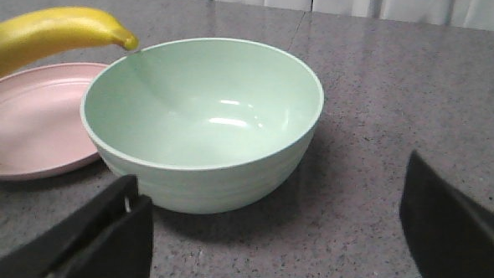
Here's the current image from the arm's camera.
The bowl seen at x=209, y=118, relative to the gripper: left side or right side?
Left.

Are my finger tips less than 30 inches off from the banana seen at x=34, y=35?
Yes.

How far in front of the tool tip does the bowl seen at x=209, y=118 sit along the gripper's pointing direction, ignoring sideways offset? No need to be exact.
30 centimeters.

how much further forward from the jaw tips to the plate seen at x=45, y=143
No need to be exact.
28 centimeters.

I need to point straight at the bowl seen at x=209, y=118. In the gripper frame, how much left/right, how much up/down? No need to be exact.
Left by 6 centimeters, down by 11 centimeters.

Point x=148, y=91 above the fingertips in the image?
Yes.

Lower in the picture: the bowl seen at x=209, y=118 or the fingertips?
The fingertips.

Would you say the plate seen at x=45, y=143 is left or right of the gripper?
Left.

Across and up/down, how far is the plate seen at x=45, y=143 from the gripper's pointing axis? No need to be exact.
Left by 23 centimeters, down by 13 centimeters.

